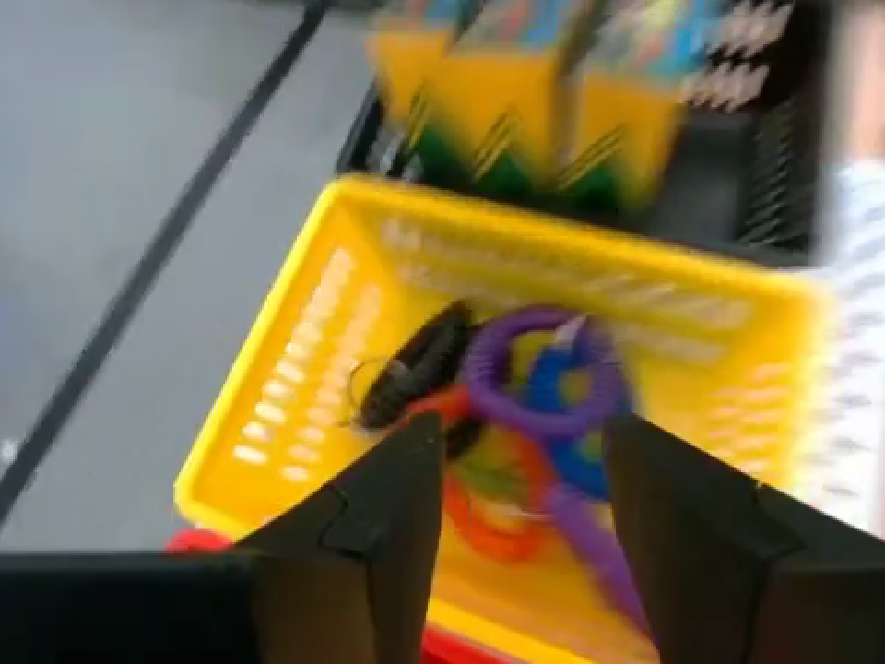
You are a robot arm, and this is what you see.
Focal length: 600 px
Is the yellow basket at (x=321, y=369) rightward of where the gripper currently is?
No.
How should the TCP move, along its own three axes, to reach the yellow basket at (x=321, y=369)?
62 millimeters to the left, 24 millimeters down, 91 millimeters forward.
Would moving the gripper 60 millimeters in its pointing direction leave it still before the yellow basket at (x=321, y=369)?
Yes.
